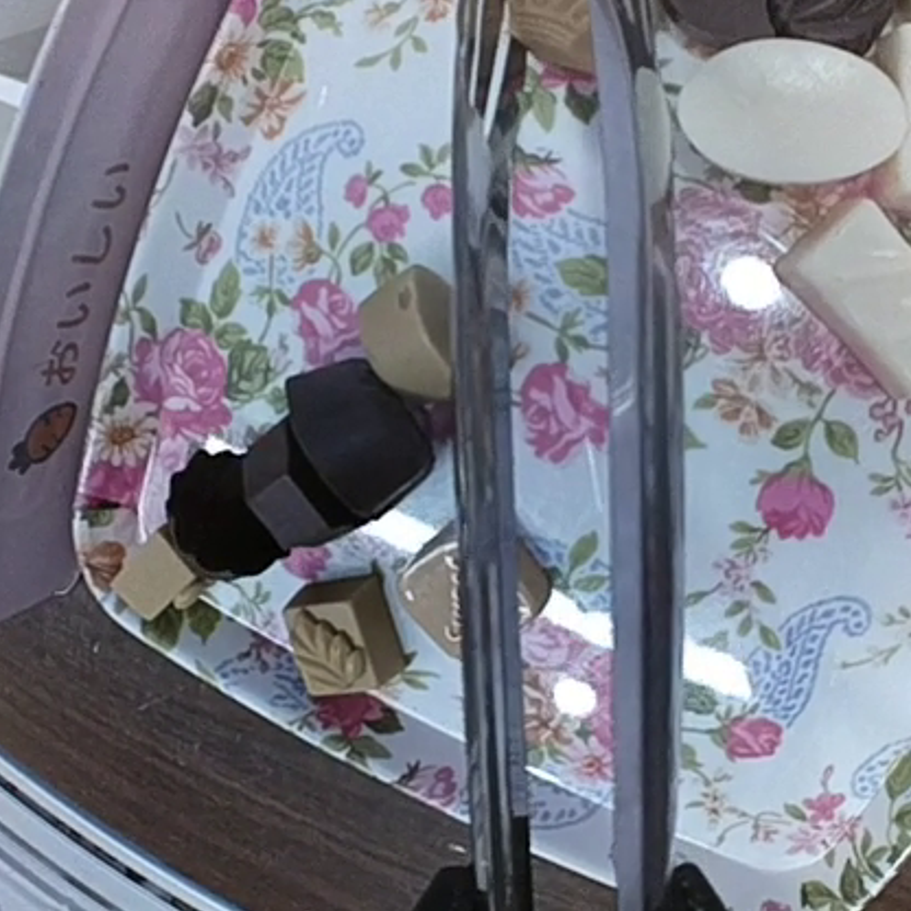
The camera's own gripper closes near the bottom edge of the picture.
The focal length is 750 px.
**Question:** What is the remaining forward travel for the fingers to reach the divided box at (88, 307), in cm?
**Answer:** 8.3 centimetres or so.

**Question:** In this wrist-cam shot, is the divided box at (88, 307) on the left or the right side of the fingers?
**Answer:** Easy: left.

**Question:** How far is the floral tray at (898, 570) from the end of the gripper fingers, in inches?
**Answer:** Distance is 3.7 inches.

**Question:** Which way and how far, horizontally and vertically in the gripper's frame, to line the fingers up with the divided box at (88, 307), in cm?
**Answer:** The gripper should go 10.7 centimetres left and 7.0 centimetres up.

